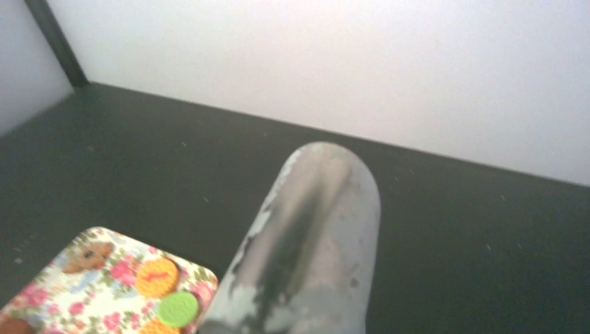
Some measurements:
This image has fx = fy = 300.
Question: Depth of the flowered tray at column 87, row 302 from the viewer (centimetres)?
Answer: around 35.3 centimeters

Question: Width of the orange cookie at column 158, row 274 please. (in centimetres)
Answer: around 5.1 centimeters

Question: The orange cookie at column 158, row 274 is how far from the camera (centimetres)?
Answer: around 36.5 centimeters

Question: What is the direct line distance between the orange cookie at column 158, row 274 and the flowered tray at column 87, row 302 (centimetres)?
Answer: around 8.7 centimeters

